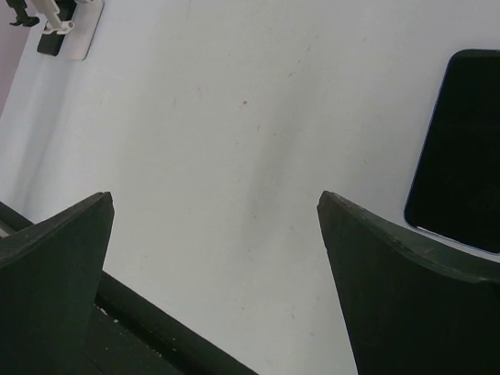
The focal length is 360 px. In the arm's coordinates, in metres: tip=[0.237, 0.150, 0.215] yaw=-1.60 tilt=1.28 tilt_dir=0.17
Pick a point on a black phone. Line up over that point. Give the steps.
Black phone: pixel (457, 201)
Going straight down, the gripper lands at: (349, 238)
Offset right in the image ≈ 0.082 m
Offset up in the image ≈ 0.020 m
Image right, in the arm's axes = (cos(yaw), sin(yaw)) = (cos(-1.60), sin(-1.60)) = (-0.029, -1.000)
Image up, in the arm's axes = (-sin(yaw), cos(yaw)) = (1.000, -0.029)
Move = offset right × image right + offset up × image up = 0.082 × (-0.029, -1.000) + 0.020 × (1.000, -0.029) = (0.018, -0.083) m
Target = tip + move = (0.237, 0.150) + (0.018, -0.083) = (0.255, 0.067) m
Distance to move = √(0.018² + (-0.083)²) = 0.085 m
Lined up already (within 0.02 m)? 0.085 ≥ 0.02, so no
